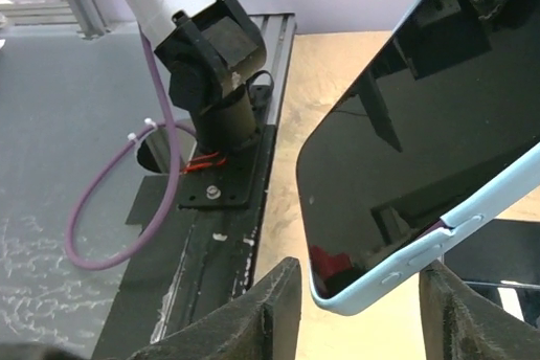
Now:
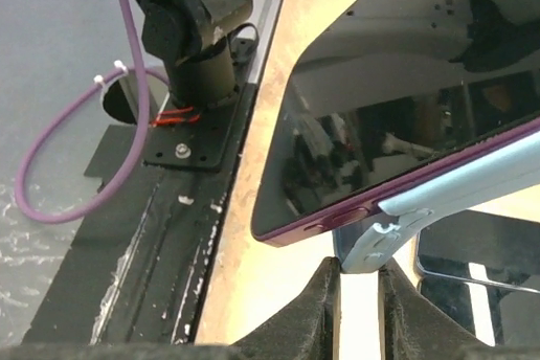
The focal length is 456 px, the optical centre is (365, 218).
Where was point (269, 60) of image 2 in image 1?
[285, 102]
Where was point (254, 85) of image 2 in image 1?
[273, 126]
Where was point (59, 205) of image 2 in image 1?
[105, 253]
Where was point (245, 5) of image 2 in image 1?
[258, 50]
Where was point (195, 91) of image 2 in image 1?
[220, 136]
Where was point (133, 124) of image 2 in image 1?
[166, 172]
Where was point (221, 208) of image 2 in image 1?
[253, 241]
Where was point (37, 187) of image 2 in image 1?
[84, 239]
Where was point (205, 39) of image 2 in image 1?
[224, 85]
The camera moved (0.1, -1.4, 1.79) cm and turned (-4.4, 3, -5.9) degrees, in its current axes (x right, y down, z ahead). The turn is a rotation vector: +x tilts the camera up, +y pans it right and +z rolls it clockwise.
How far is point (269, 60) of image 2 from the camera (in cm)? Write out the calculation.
In image 1: (285, 102)
Lens distortion: small
Corrected for the turn = (285, 102) rotated by (4.4, -3, 5.9) degrees = (273, 53)
Disparity in y = 53 - 60 = -7 px, too small to triangulate
Estimated depth ~ 52.3 cm
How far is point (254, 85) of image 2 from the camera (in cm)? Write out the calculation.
In image 1: (273, 126)
Lens distortion: small
Corrected for the turn = (273, 126) rotated by (4.4, -3, 5.9) degrees = (258, 77)
Disparity in y = 77 - 85 = -8 px, too small to triangulate
Estimated depth ~ 49.2 cm
